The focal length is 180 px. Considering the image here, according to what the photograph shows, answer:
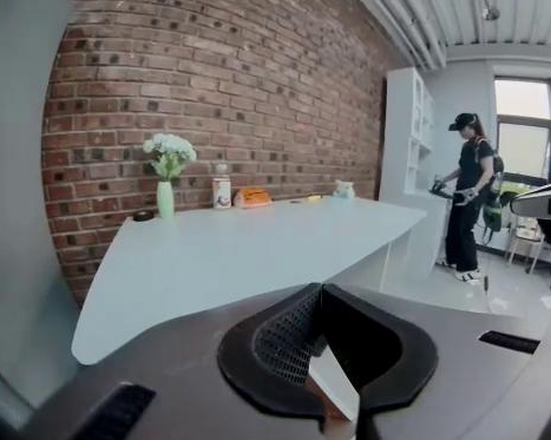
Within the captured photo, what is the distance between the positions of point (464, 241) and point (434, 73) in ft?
7.792

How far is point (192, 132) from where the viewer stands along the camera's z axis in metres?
0.673

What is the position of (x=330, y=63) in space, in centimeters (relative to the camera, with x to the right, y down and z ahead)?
(31.3, -103.0, 87.0)

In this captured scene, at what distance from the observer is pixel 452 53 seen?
3.289ft

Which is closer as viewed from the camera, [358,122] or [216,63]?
[216,63]

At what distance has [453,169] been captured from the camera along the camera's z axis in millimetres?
1545

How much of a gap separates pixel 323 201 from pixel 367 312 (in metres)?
0.940

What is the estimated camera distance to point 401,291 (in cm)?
115.7

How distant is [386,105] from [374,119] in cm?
30.8

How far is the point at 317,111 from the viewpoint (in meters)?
0.946

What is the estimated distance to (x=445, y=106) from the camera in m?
1.404

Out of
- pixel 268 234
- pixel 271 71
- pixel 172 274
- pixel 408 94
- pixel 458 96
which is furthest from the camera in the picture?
pixel 458 96

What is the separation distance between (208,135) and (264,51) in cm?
51.4

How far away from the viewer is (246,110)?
0.746 metres

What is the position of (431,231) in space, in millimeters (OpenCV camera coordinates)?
(1251, 136, 1119)

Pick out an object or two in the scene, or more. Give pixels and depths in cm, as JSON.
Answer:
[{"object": "desk", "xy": [241, 250], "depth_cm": 44.0}]

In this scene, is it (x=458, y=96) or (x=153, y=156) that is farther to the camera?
(x=458, y=96)

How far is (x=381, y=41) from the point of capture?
103.5cm
